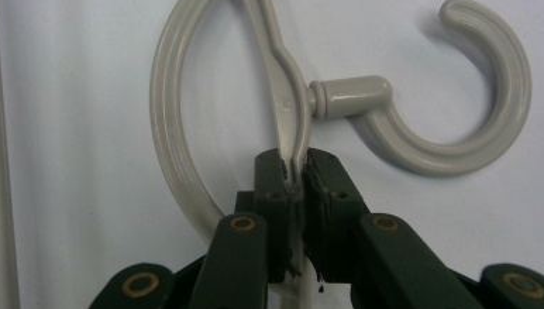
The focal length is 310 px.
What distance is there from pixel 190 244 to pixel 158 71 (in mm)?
61

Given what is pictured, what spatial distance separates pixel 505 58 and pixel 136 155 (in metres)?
0.142

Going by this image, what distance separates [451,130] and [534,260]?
56 mm

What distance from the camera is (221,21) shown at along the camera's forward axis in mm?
119

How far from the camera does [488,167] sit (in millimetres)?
116

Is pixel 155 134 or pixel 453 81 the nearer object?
pixel 155 134

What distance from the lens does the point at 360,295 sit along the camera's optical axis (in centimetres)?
7.2

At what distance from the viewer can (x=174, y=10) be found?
3.70 inches

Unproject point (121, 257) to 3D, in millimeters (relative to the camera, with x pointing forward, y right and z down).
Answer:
(110, -55, 38)

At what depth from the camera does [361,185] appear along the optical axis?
0.114 meters

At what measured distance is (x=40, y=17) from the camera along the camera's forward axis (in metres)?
0.118

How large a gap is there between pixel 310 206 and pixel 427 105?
0.069m

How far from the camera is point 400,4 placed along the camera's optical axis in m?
0.122

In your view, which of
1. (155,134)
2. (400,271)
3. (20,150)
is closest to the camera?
(400,271)

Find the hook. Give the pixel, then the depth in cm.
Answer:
[513, 89], 11.5 cm

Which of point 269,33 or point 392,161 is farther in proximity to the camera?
point 392,161

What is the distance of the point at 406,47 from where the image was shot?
120 mm

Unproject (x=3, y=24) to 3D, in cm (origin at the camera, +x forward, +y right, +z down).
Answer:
(11.7, -10.4, -5.0)
